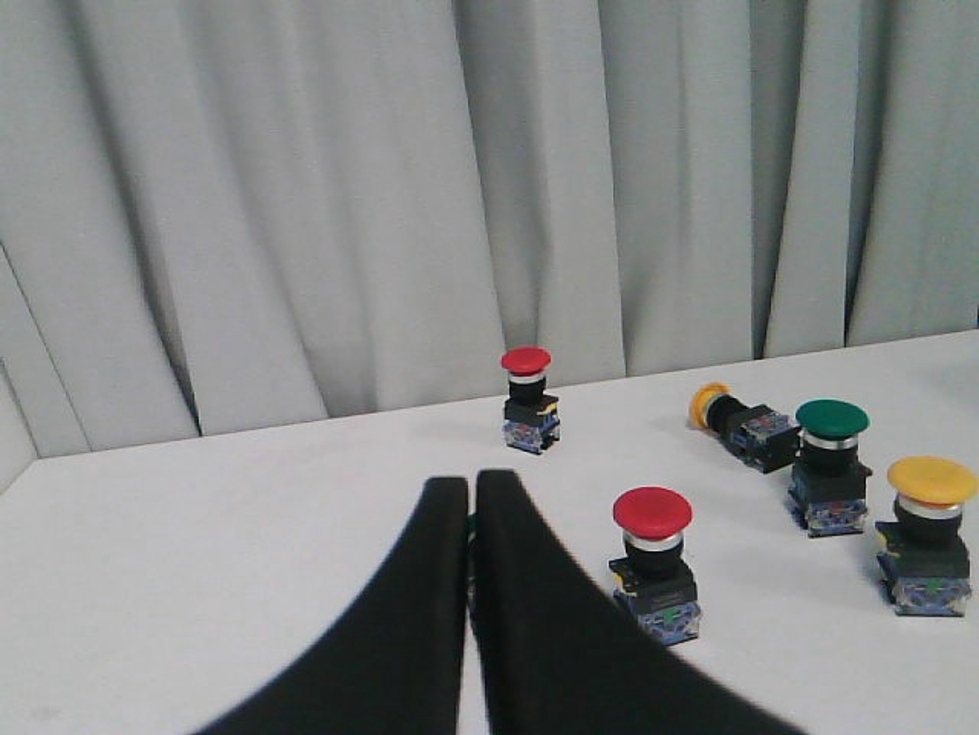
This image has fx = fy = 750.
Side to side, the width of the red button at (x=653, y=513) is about 2.6 cm.
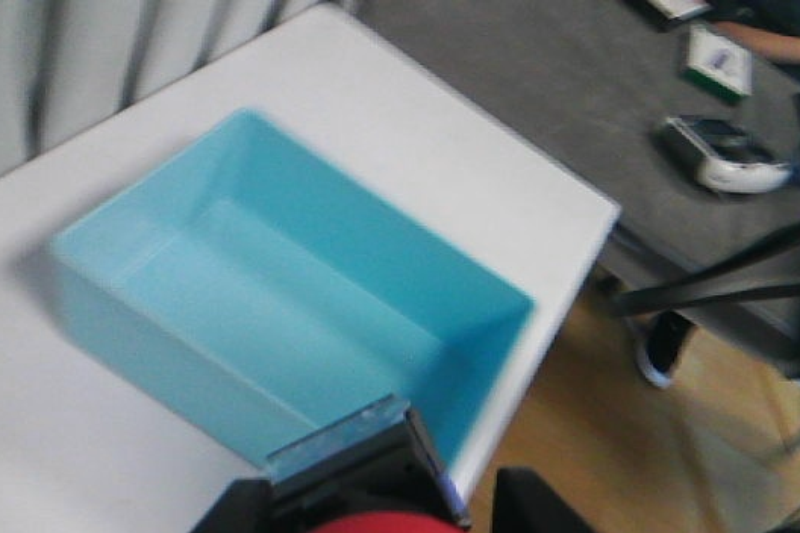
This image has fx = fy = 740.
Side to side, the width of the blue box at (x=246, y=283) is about 30.7 cm.
